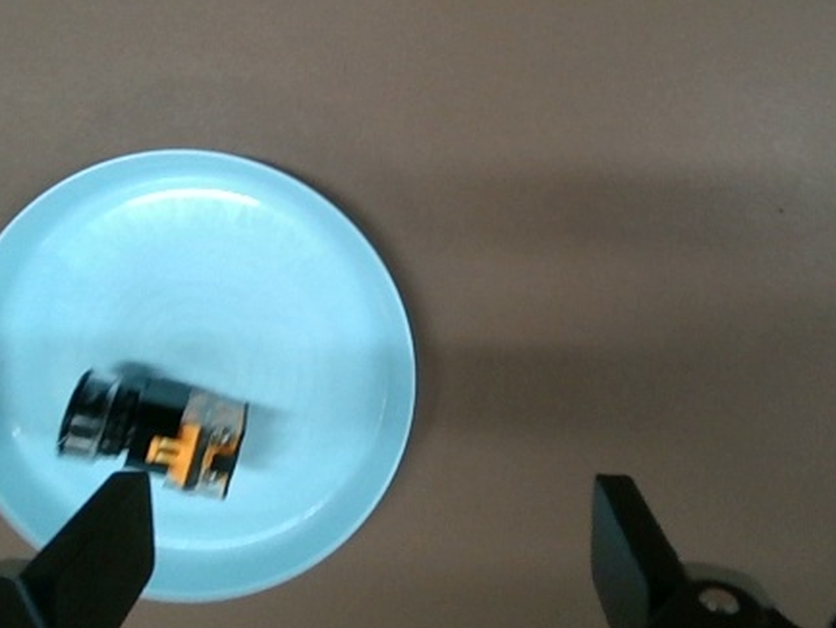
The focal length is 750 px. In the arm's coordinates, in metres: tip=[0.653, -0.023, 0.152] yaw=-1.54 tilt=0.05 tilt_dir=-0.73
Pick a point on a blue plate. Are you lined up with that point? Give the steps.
Blue plate: pixel (192, 263)
Going straight down, the gripper lands at: (382, 366)
Gap right in the image ≈ -0.079 m
Gap up in the image ≈ 0.043 m
Image right, in the arm's axes = (cos(yaw), sin(yaw)) = (cos(-1.54), sin(-1.54)) = (0.031, -1.000)
Image up, in the arm's axes = (-sin(yaw), cos(yaw)) = (1.000, 0.031)
Move = gap right × image right + gap up × image up = -0.079 × (0.031, -1.000) + 0.043 × (1.000, 0.031) = (0.041, 0.080) m
Goal = tip + move = (0.653, -0.023) + (0.041, 0.080) = (0.694, 0.057) m
Distance to move = √(0.041² + 0.080²) = 0.090 m
Lined up (within 0.02 m)? 0.090 ≥ 0.02, so no
